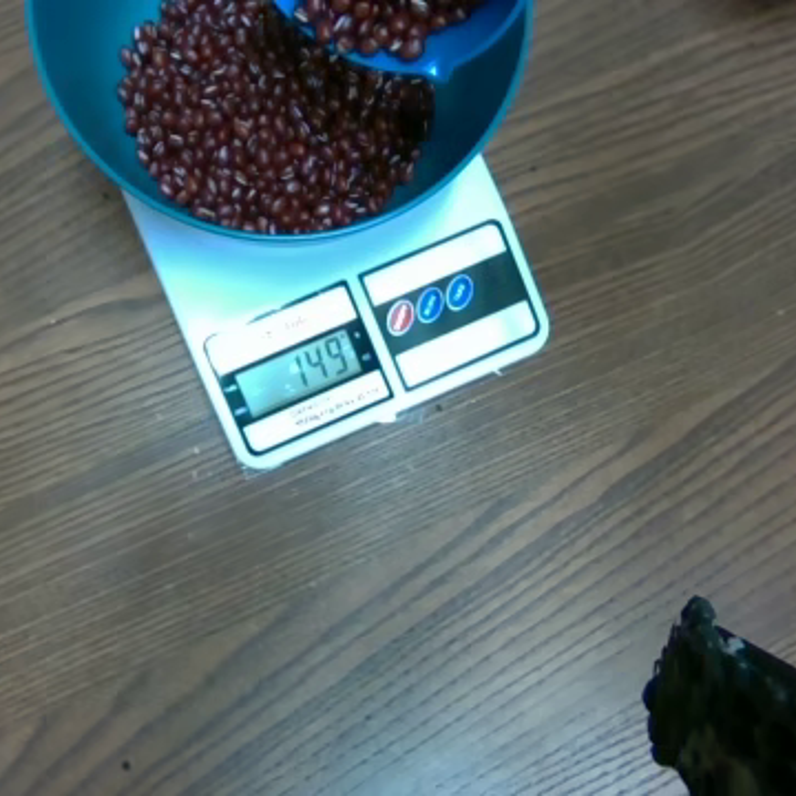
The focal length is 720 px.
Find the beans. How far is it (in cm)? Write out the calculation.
Location: (253, 144)
Opposite edges: (120, 53), (391, 189)
Span in pixels = sqrt((391 - 120)^2 + (189 - 53)^2) = 303 px
True span ≈ 12.1 cm
Depth = focal length * true span / span in pixels = 720 * 12.1 / 303 = 28.8 cm
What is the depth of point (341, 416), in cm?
31.7
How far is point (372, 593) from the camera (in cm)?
32.9
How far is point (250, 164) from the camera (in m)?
0.275
